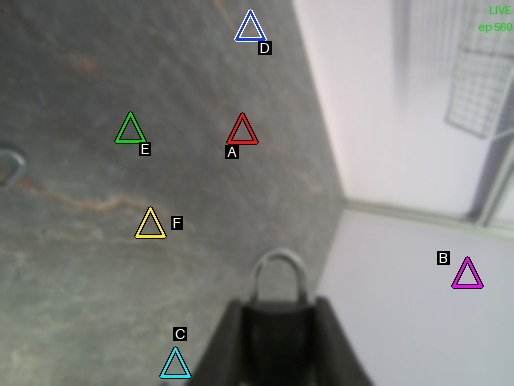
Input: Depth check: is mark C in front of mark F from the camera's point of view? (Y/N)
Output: N.
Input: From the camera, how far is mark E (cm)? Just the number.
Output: 22.3
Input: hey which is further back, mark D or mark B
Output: mark B
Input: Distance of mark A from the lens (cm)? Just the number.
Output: 33.6
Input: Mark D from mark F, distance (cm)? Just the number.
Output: 29.6
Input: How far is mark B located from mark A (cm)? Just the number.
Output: 70.5
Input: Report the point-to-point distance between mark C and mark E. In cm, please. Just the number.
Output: 27.7
